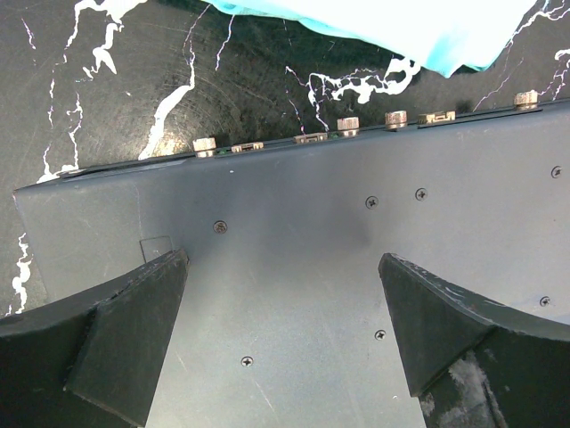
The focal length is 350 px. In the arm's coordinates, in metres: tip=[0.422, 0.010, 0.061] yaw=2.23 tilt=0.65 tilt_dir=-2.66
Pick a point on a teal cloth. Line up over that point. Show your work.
Teal cloth: pixel (443, 35)
Where the gripper would land: (280, 258)
Error right in the image ≈ 0.075 m
Error up in the image ≈ 0.099 m
Image right, in the arm's axes = (cos(yaw), sin(yaw)) = (cos(2.23), sin(2.23)) = (-0.612, 0.790)
Image up, in the arm's axes = (-sin(yaw), cos(yaw)) = (-0.790, -0.612)
Move = error right × image right + error up × image up = 0.075 × (-0.612, 0.790) + 0.099 × (-0.790, -0.612) = (-0.124, -0.001) m
Target = tip + move = (0.422, 0.010) + (-0.124, -0.001) = (0.298, 0.009) m
Length of the move = √((-0.124)² + (-0.001)²) = 0.124 m
Lined up before the move (within 0.02 m)? 0.124 ≥ 0.02, so no
